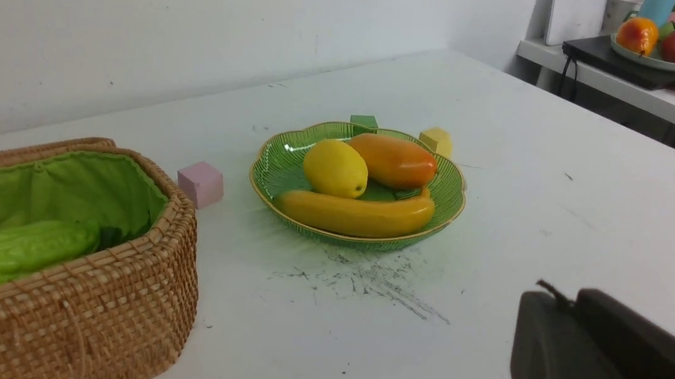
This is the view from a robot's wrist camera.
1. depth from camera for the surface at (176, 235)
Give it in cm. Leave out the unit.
41.0
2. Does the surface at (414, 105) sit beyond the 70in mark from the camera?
nope
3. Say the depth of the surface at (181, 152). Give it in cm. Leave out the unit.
74.2
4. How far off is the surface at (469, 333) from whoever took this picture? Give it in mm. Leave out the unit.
525
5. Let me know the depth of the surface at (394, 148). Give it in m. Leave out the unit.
0.659
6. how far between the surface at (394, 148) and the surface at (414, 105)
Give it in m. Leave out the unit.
0.308
